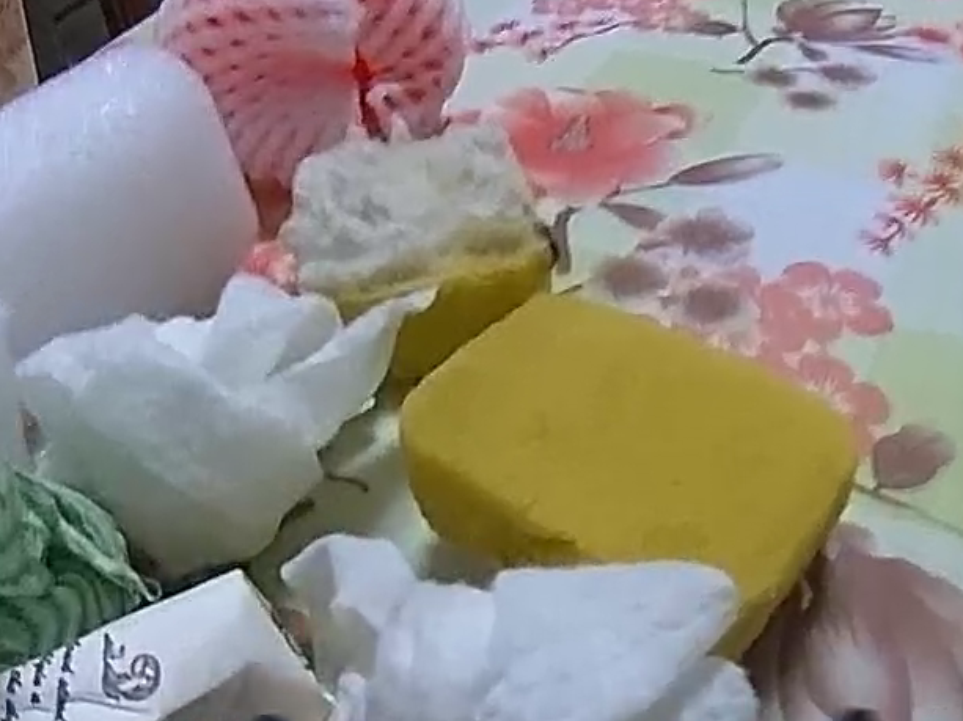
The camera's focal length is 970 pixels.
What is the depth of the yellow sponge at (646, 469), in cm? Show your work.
True size: about 6.9 cm
Opposite edges: (422, 380), (821, 539)
Apparent size = sqrt((821 - 422)^2 + (539 - 380)^2) = 430 px
Distance from the camera = focal length * true size / apparent size = 970 * 6.9 / 430 = 15.6 cm
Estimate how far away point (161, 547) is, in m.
0.162
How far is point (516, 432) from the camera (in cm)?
15.1
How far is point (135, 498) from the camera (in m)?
0.154
